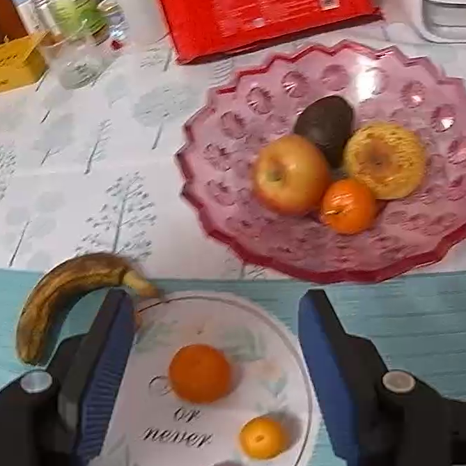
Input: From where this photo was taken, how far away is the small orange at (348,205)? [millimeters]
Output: ~324 mm
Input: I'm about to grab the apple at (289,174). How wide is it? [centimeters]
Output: ~6.2 cm
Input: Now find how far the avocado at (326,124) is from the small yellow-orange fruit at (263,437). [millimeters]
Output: ~264 mm
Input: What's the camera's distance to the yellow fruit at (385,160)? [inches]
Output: ~12.9 in
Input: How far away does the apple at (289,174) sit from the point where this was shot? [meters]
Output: ~0.327 m
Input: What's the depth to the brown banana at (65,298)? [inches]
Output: ~14.2 in
